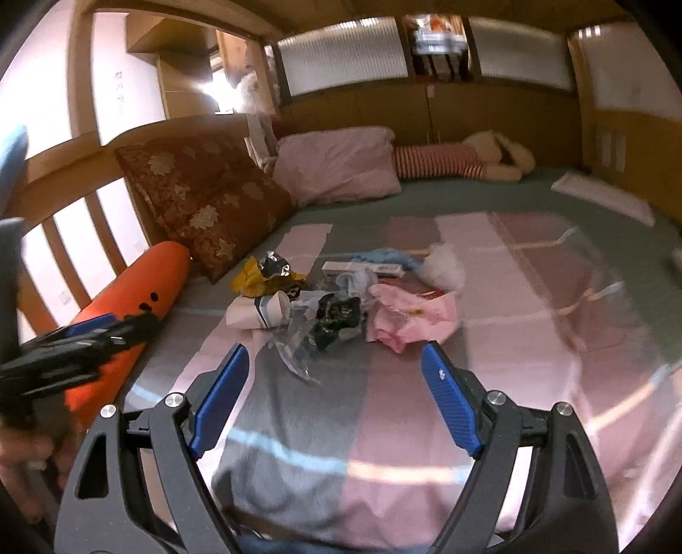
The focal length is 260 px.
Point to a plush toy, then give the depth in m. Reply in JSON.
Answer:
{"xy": [469, 160], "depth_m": 0.937}

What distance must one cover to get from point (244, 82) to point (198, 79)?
61.14 inches

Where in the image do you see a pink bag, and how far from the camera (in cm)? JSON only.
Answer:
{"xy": [409, 315], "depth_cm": 30.1}

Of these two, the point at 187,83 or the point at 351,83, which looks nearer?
the point at 351,83

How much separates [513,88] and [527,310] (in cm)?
145.1

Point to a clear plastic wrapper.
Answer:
(294, 345)

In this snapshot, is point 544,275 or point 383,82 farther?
point 383,82

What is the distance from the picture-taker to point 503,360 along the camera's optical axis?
0.854 ft

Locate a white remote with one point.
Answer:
(362, 268)

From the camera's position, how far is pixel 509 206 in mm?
649

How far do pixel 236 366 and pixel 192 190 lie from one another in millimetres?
630

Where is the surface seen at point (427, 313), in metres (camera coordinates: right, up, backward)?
(0.108, -0.045, -0.305)

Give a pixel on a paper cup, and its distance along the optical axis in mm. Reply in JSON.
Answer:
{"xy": [256, 313], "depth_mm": 371}

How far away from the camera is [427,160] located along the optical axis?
3.243 feet

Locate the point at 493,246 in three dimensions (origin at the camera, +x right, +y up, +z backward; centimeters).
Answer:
(32.3, 6.4, -47.7)

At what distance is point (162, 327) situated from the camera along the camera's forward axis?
45.0 centimetres

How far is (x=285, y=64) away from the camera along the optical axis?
1179mm

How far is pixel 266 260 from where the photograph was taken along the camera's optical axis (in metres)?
0.40

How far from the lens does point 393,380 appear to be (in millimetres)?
280

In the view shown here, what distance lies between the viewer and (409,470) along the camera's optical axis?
187mm

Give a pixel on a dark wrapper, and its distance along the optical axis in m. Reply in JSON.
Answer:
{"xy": [339, 318], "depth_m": 0.320}

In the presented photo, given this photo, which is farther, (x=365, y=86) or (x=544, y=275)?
(x=365, y=86)

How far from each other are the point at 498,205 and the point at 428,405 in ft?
2.20
